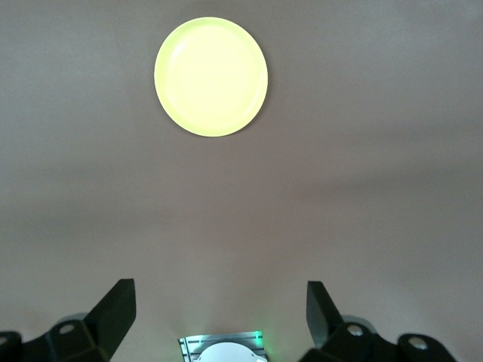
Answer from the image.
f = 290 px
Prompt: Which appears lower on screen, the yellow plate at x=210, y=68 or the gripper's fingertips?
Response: In the 2D image, the gripper's fingertips appear lower than the yellow plate at x=210, y=68.

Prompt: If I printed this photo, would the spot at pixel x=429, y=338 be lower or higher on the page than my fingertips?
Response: In the photo, the spot at pixel x=429, y=338 appears lower than the fingertips.

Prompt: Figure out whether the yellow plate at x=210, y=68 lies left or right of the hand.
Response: That's left.

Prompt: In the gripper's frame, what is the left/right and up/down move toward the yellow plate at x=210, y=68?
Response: Move the gripper 4.1 cm to the left and 20.9 cm up.

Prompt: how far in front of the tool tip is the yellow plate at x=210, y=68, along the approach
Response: Estimated 34.2 cm.

